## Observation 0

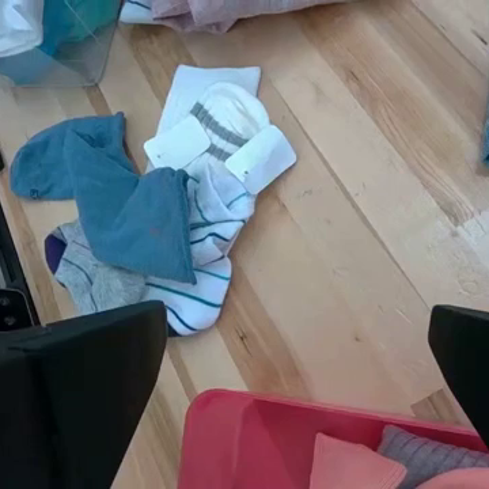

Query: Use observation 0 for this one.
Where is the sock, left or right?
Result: left
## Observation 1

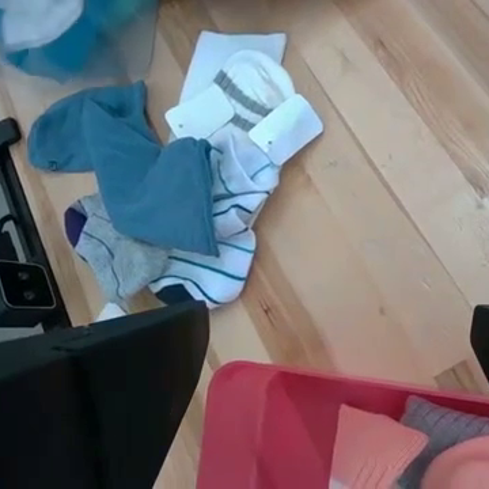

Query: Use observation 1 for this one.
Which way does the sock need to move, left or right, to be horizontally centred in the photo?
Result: left
